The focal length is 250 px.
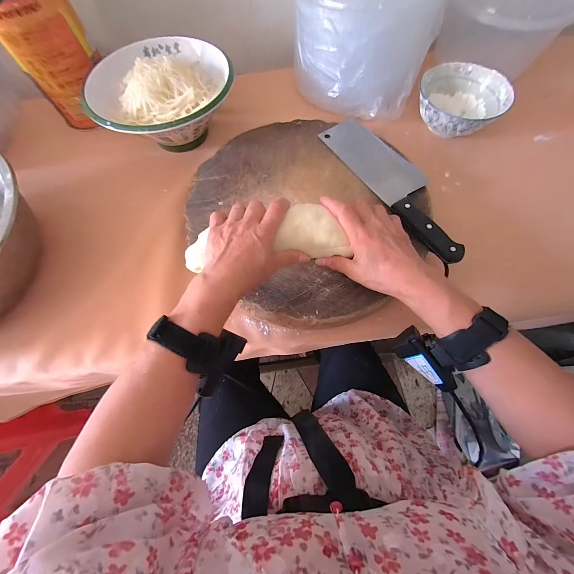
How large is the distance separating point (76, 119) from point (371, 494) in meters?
0.769

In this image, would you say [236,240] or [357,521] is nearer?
[357,521]

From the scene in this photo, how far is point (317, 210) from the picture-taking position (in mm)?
304

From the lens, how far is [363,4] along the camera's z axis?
38.5 cm

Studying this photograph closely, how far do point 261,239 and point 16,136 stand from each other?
575 mm

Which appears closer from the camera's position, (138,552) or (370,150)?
(138,552)

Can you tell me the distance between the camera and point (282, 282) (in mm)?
329

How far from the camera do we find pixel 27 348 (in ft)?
1.128

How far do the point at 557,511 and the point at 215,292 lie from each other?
303 mm

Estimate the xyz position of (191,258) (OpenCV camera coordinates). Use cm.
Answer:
(-12.0, -3.6, 31.7)

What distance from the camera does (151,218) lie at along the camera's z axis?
41.3 cm

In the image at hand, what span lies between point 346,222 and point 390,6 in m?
0.365

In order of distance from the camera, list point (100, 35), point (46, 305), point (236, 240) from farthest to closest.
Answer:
point (100, 35) > point (46, 305) > point (236, 240)

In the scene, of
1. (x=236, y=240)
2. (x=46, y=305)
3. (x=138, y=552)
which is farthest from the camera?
(x=46, y=305)

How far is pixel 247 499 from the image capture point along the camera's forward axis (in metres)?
0.272

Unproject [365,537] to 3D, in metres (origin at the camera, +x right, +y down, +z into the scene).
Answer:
(0.058, 0.185, 0.187)

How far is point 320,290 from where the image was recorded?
32.3 cm

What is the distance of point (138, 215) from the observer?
413 millimetres

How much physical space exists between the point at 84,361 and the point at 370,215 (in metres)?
0.423

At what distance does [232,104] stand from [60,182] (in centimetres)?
36.1

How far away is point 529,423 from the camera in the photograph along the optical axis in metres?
0.218

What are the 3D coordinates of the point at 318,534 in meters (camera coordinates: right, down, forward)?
(0.023, 0.182, 0.186)
